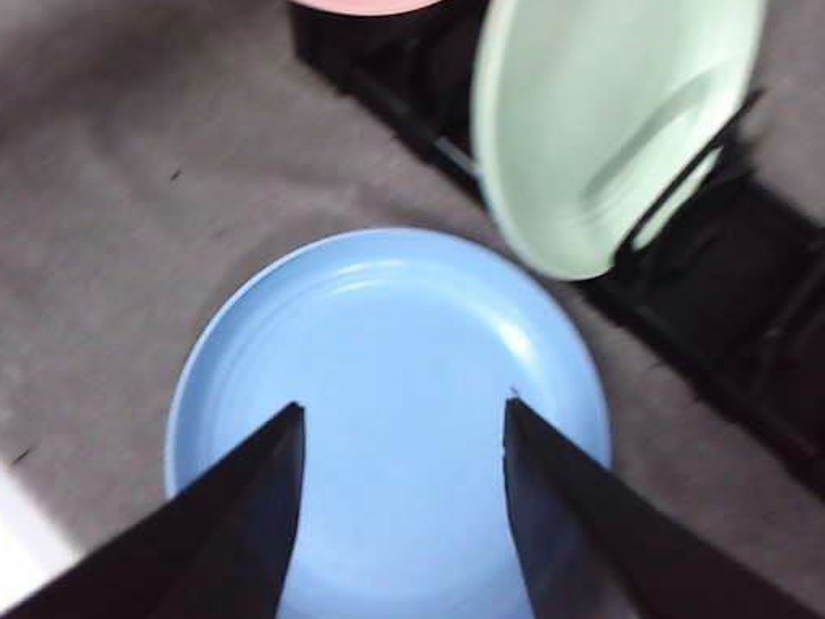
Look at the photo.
the green plate at pixel (626, 16) position wrt fingertips	10.6 centimeters to the right, 5.1 centimeters up, 25.9 centimeters forward
jaw tips to the dish rack at pixel (763, 301) forward along the tool axis	24.0 centimeters
the blue plate at pixel (401, 333) offset from the jaw tips along pointing direction	22.3 centimeters
